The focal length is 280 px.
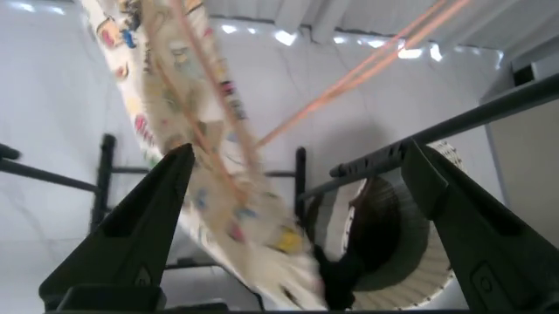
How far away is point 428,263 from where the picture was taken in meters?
0.78

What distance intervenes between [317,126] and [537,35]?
1.18 metres

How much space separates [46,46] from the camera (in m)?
1.06

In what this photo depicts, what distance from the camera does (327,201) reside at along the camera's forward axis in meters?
0.90

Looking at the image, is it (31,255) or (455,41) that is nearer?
(31,255)

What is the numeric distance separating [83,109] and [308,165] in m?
0.89

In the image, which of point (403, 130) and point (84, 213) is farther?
point (403, 130)

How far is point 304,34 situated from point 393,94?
1.642 feet

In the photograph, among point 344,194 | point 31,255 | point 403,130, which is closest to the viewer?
point 344,194

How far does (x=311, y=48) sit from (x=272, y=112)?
1.190 ft

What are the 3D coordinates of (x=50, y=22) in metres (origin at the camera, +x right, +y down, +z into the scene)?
(-0.876, -0.519, 1.082)

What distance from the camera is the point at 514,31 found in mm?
1347

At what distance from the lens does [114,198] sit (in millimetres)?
1005

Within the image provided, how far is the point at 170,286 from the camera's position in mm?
977

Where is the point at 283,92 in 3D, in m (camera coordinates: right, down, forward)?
(0.028, -0.276, 1.218)

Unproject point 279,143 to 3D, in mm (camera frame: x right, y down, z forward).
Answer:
(9, -53, 1170)

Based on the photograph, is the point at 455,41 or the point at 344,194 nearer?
the point at 344,194

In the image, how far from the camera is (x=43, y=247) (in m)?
0.93

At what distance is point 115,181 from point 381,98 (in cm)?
116.2

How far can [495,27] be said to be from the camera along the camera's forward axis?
131.3 cm

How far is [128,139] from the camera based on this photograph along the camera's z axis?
3.464 feet

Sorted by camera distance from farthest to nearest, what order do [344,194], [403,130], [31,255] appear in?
[403,130]
[31,255]
[344,194]

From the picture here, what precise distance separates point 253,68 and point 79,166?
0.77 meters
